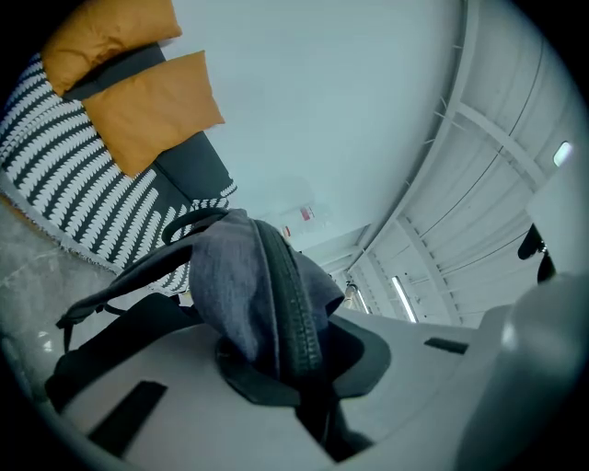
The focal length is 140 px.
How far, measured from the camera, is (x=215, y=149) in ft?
2.309

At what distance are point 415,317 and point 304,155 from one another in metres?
3.557

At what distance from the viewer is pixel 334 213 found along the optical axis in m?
1.775

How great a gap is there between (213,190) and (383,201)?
2208 mm

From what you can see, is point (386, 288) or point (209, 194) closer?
point (209, 194)

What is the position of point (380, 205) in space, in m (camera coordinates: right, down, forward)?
(1.357, -0.467, 2.012)

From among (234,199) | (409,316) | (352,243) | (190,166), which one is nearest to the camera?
(190,166)

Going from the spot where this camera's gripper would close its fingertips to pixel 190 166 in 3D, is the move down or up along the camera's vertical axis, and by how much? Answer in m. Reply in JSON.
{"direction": "up", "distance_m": 0.453}

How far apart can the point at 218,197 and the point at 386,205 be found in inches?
95.04

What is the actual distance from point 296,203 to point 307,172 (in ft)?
1.182

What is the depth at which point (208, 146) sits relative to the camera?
648 millimetres

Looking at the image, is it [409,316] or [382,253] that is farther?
[382,253]

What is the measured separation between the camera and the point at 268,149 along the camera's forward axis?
833 mm

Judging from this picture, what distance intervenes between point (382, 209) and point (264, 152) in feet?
7.024

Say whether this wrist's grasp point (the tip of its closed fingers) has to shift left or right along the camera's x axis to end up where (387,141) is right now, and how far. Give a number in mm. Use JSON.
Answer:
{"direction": "right", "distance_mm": 856}

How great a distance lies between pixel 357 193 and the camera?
61.79 inches

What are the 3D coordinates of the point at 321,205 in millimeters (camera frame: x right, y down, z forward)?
(248, -283, 1322)

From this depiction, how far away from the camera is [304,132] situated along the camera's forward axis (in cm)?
80.7

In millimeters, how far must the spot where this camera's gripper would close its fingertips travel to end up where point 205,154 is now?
924

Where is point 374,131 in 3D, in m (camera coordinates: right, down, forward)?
(0.648, -0.863, 0.908)

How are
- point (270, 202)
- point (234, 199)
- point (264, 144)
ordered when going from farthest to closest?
point (270, 202)
point (234, 199)
point (264, 144)

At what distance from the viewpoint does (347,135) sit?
0.903 m

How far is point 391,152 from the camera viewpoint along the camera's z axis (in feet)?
3.774

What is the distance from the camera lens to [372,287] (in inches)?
166.72

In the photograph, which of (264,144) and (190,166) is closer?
(190,166)

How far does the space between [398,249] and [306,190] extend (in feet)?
8.562

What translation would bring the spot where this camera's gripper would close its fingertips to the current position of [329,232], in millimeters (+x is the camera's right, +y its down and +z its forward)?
(521, -90, 2086)
